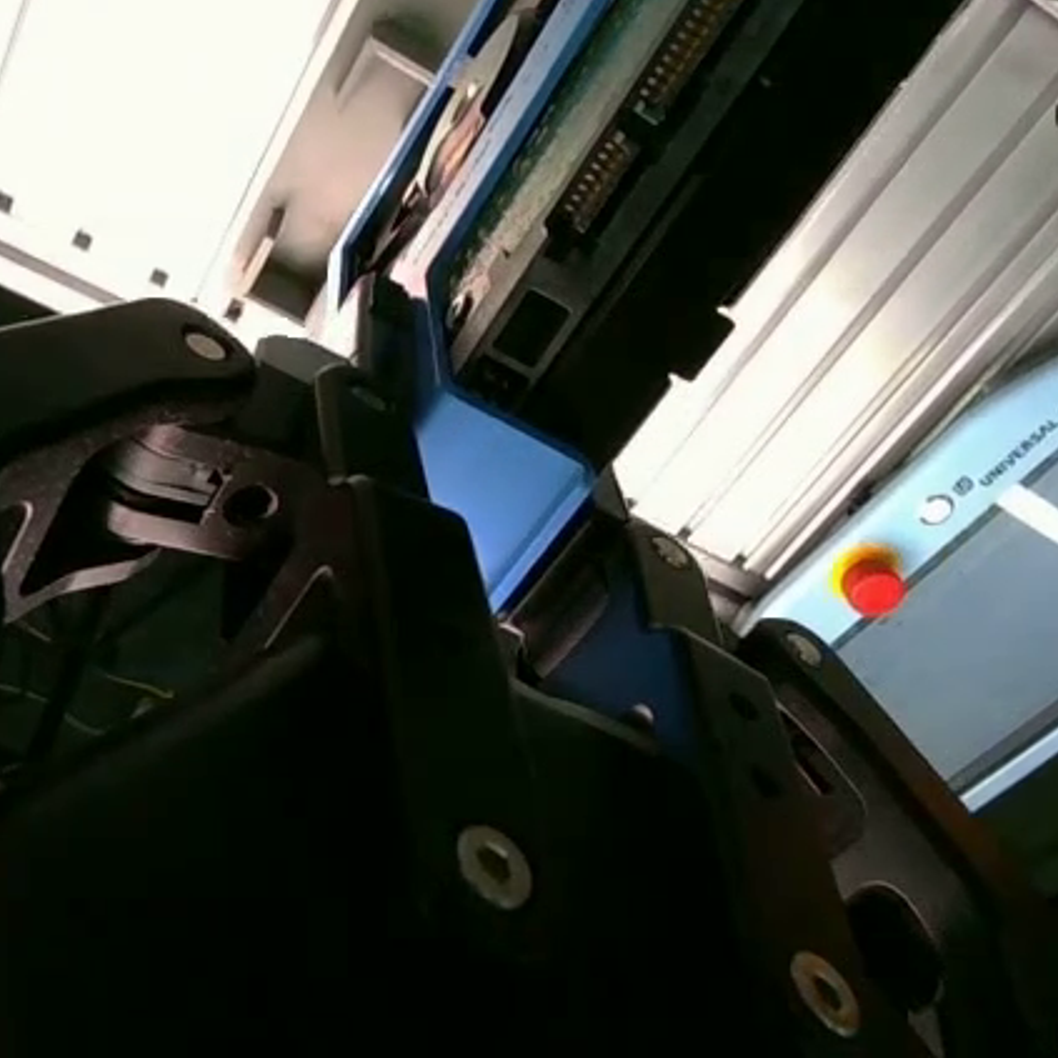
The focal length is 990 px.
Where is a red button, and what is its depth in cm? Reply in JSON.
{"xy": [874, 589], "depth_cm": 51.2}
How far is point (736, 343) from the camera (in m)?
0.504
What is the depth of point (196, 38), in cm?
43.2
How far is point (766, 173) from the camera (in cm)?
11.7
